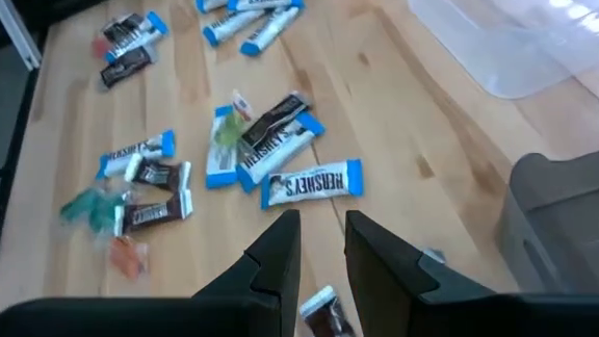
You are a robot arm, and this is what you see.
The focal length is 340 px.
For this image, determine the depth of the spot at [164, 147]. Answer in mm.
Roughly 364 millimetres

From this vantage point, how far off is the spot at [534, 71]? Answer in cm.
Roughly 29.6 centimetres

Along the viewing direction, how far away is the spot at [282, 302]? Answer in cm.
Roughly 6.5 centimetres

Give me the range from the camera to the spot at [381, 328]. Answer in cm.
Roughly 7.4 centimetres

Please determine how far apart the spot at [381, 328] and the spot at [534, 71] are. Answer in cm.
Roughly 31.6 centimetres

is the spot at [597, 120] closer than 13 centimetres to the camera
No

